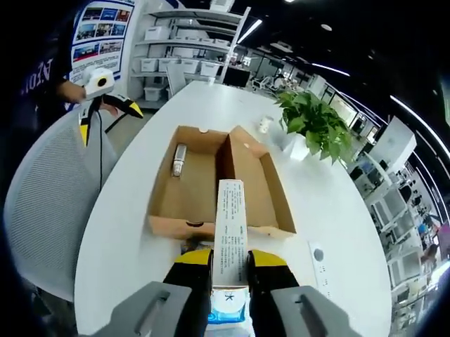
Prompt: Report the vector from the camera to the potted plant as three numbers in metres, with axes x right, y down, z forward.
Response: 0.314, -0.209, 0.471

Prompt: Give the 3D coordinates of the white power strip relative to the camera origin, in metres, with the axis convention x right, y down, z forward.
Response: 0.245, 0.206, 0.331

